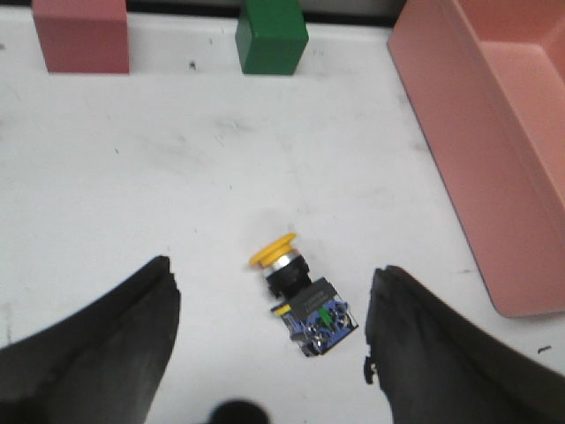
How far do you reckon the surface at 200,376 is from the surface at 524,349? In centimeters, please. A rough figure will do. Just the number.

25

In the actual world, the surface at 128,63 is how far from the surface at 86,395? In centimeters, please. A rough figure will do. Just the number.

31

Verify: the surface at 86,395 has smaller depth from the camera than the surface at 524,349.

yes

